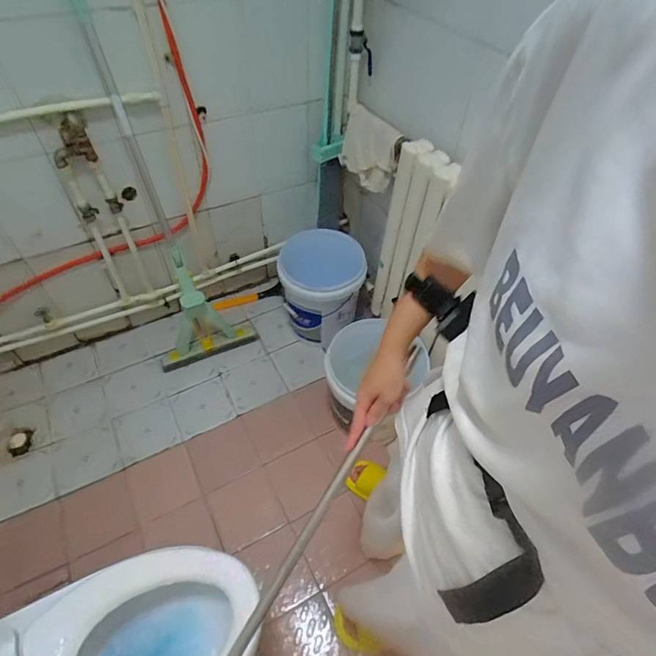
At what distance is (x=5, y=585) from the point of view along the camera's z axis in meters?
1.090

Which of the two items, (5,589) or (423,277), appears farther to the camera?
(5,589)

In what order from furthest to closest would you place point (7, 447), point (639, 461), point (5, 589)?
1. point (7, 447)
2. point (5, 589)
3. point (639, 461)

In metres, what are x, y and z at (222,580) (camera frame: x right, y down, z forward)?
(-0.208, 0.498, 0.828)

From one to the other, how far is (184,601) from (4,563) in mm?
547

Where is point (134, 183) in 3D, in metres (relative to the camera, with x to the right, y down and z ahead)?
(-0.565, -0.424, 1.226)

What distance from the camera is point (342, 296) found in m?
1.421

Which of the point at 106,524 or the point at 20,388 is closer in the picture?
the point at 106,524

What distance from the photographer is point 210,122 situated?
4.241ft

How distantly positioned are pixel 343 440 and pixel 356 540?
318 mm

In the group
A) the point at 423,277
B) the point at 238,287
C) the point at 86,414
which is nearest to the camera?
the point at 423,277

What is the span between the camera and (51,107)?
97.0cm

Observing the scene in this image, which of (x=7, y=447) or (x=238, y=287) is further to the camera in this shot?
(x=238, y=287)

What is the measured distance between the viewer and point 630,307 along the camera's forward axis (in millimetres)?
202

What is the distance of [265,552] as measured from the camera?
119.8cm

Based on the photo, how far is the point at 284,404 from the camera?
147.9 cm

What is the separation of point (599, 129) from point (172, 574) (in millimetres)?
972

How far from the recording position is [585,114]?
22.8 centimetres

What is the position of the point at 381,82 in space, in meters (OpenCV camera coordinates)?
(0.161, -0.744, 1.271)

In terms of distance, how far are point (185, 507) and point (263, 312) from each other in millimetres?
778

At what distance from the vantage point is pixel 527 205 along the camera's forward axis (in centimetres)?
27.4

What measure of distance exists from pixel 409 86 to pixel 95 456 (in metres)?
1.541

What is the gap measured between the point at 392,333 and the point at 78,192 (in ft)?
3.445
